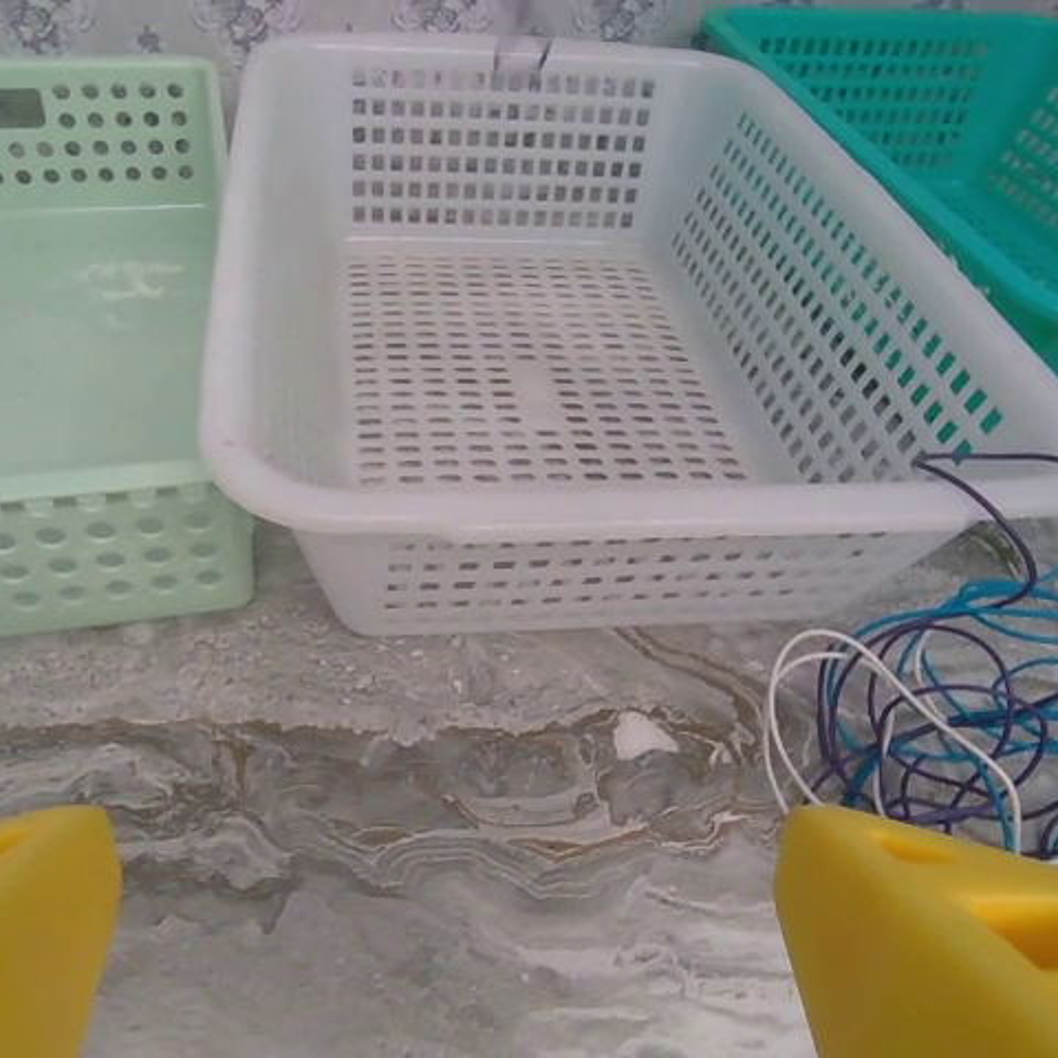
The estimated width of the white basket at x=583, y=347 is 262 mm.
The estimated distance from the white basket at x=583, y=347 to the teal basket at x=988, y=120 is 389 mm.
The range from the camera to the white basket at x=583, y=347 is 437 mm.
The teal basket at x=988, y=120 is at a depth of 587 mm.
